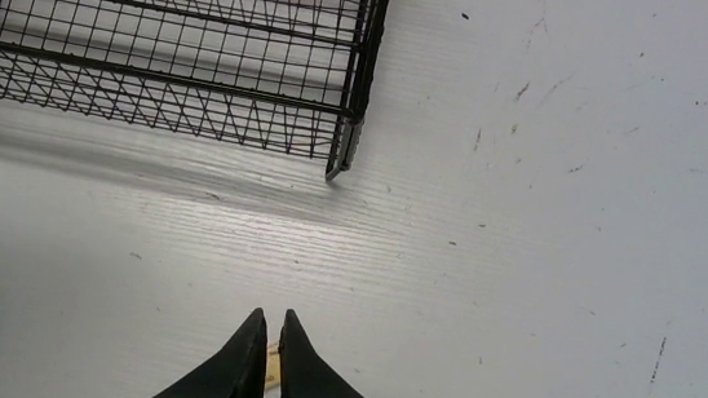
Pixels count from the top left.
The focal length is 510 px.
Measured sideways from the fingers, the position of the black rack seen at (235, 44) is 3.4 cm left.
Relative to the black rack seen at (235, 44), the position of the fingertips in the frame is lower.
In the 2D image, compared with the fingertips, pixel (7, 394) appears lower.
